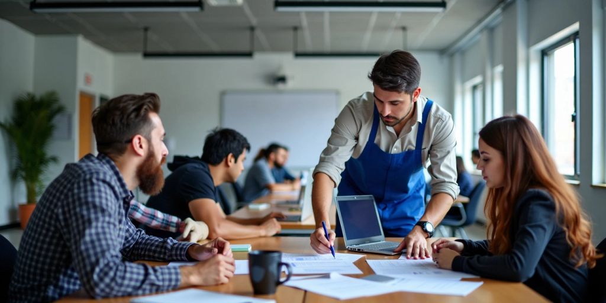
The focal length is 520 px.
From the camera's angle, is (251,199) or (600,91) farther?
(251,199)

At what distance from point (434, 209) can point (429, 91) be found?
24.8ft

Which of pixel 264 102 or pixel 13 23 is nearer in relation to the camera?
pixel 13 23

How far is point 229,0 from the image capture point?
6.12 metres

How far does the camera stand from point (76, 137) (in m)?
8.08

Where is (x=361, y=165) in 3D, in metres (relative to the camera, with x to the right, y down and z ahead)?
(0.26, 0.06, 2.27)

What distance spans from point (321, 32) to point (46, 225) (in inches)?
272

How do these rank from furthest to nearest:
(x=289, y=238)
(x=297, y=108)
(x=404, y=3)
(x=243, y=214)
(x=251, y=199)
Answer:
1. (x=297, y=108)
2. (x=251, y=199)
3. (x=404, y=3)
4. (x=243, y=214)
5. (x=289, y=238)

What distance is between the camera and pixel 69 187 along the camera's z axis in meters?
1.23

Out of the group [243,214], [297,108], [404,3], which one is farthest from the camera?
[297,108]

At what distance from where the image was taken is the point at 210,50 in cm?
905

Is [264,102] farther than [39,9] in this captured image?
Yes

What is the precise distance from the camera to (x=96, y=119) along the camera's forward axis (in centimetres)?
141

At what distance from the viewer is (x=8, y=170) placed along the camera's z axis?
7.24 meters

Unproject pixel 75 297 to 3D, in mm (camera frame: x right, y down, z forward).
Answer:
(-533, 343, 1223)

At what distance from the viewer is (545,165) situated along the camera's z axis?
1.50 metres

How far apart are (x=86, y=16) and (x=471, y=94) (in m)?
5.98

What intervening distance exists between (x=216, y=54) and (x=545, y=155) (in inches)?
243

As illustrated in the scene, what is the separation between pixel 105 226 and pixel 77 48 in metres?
7.65

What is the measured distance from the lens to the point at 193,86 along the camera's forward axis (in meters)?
9.52

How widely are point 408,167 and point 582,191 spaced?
3.27 meters

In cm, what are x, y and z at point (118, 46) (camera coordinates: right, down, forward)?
(-311, -177, 880)

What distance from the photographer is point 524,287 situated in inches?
52.5
